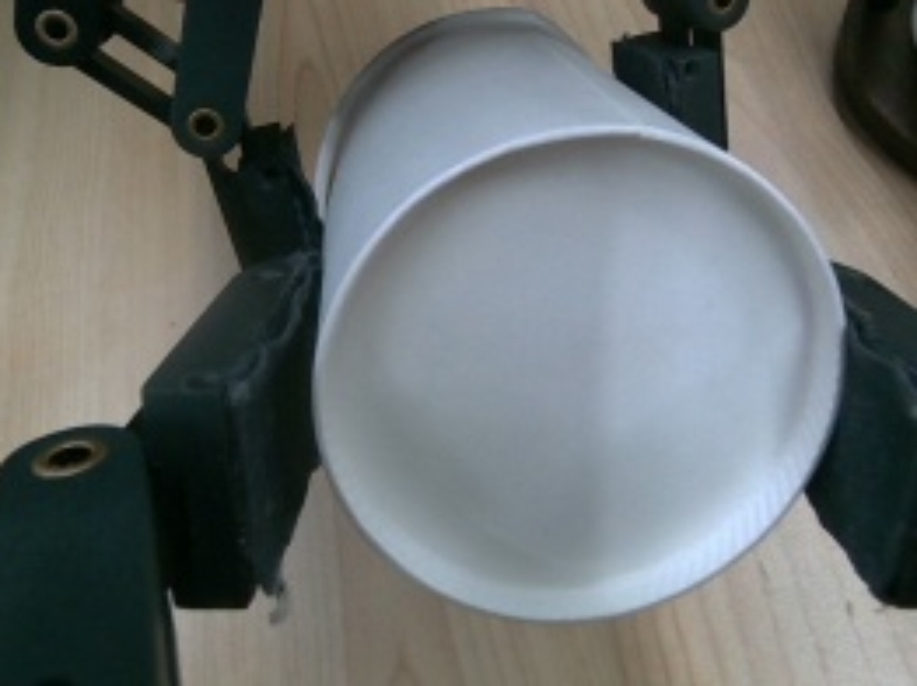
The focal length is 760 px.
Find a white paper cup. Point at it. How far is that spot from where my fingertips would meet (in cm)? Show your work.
Where the fingertips would meet: pixel (541, 310), depth ~ 11.2 cm
White paper cup: pixel (579, 369), depth ~ 7.6 cm
Forward = object depth - fingertip depth = 7.6 - 11.2 = -3.6 cm
Right of the fingertips ~ 0.1 cm
Down from the fingertips ~ 0.4 cm
Total distance = sqrt(forward**2 + right**2 + down**2) = sqrt((-3.6)**2 + 0.1**2 + 0.4**2) = 3.6 cm
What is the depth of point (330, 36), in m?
0.262
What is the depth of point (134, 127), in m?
0.257
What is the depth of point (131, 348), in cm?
21.5
